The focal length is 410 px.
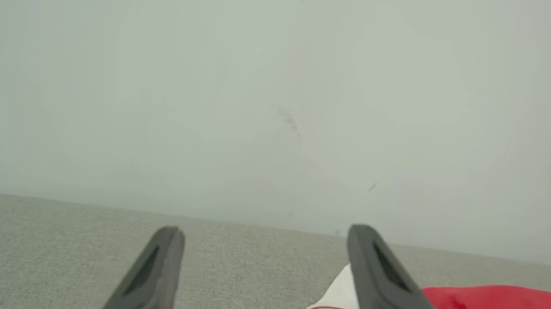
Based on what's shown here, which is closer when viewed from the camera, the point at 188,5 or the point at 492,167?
the point at 188,5

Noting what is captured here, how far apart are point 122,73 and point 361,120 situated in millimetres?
340

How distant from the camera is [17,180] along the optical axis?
0.57 meters

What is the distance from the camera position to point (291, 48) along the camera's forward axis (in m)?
0.57

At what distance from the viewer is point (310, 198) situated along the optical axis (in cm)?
65.2

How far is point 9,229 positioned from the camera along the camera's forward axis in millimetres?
330

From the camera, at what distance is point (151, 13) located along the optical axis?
525mm

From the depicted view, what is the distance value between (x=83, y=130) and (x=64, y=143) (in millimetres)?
33

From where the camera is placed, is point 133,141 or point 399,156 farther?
point 399,156

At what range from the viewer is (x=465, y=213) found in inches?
27.83

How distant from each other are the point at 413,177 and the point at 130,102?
1.451 ft

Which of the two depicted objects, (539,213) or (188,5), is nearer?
(188,5)

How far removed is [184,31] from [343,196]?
340 mm

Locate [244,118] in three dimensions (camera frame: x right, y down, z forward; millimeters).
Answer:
(-44, -50, 589)

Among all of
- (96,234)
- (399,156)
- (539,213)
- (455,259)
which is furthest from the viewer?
(539,213)

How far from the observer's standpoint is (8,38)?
0.51 metres

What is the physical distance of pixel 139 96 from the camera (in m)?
0.56

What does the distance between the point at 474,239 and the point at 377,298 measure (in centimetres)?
73.7

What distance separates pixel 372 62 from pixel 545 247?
1.619 feet

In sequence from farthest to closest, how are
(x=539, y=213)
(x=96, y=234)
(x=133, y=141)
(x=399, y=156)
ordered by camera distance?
1. (x=539, y=213)
2. (x=399, y=156)
3. (x=133, y=141)
4. (x=96, y=234)

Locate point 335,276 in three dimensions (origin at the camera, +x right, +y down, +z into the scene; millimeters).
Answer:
(53, 109, 365)

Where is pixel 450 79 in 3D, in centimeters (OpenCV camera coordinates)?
(25.2, -10.8, 61.8)

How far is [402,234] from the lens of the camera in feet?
2.31
